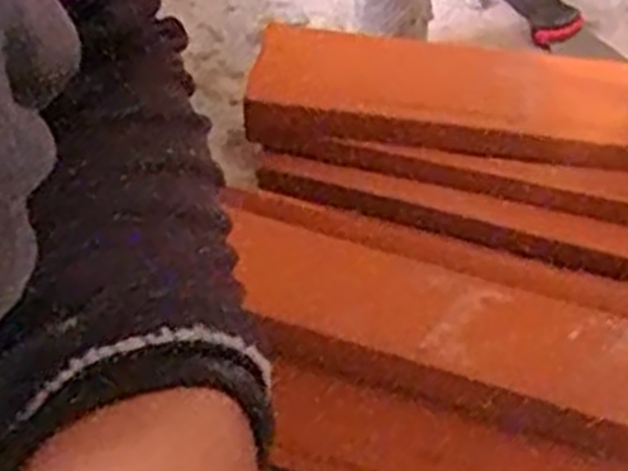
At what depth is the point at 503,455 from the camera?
41.4 centimetres

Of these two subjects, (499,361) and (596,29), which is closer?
(499,361)

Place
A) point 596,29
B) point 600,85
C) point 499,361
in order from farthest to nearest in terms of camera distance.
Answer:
point 596,29
point 600,85
point 499,361

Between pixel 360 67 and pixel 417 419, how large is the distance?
0.640 feet

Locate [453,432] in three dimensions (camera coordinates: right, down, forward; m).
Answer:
(0.059, 0.082, 0.421)

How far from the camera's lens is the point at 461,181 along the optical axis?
50.7cm

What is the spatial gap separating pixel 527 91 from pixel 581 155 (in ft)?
0.139

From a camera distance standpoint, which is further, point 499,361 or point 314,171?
point 314,171

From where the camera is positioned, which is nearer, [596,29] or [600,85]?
[600,85]

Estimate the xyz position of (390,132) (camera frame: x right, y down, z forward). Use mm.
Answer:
(40, -53, 515)

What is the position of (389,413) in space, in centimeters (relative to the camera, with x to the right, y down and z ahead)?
(3.2, 7.5, 42.9)

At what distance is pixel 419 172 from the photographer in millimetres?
513

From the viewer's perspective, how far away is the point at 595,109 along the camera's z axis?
0.488 metres

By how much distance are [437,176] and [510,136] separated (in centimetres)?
4.2

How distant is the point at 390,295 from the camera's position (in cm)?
44.0

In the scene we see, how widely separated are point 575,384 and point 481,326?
1.86 inches

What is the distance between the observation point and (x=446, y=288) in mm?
444

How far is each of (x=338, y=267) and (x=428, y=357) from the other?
0.058 metres

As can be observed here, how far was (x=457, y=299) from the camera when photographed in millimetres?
440

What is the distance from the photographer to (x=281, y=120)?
532 mm

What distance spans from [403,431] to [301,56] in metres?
0.211

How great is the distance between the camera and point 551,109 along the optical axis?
0.492m

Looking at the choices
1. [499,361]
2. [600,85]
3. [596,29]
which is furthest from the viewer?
[596,29]
